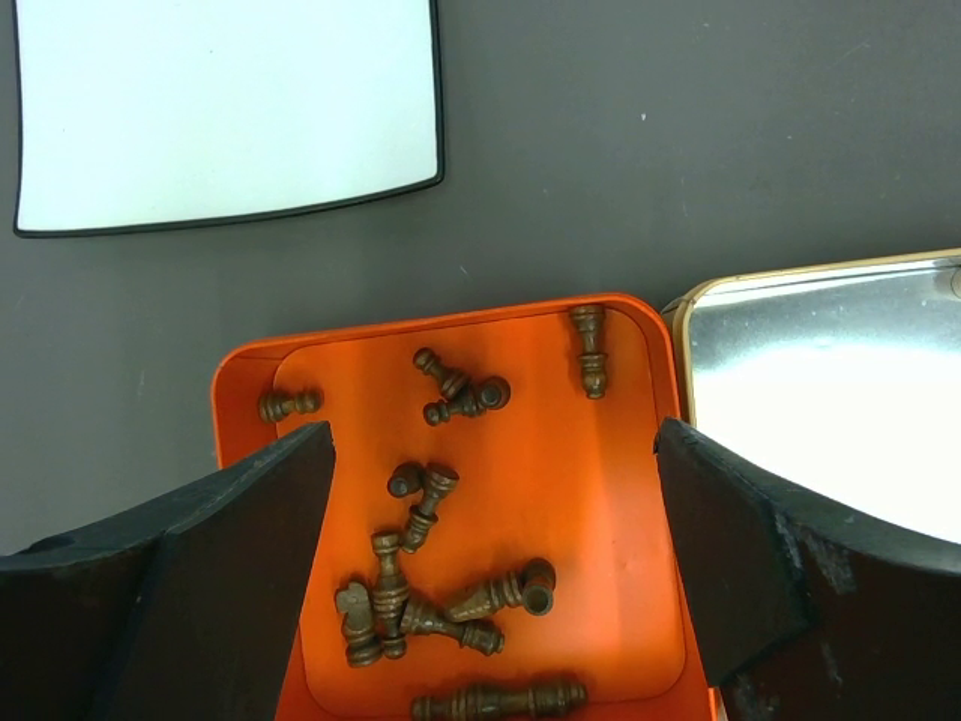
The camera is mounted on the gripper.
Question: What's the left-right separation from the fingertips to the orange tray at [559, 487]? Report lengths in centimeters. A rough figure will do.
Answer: 3 cm right, roughly.

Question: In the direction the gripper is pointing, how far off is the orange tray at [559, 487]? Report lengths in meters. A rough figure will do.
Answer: I'd say 0.05 m.

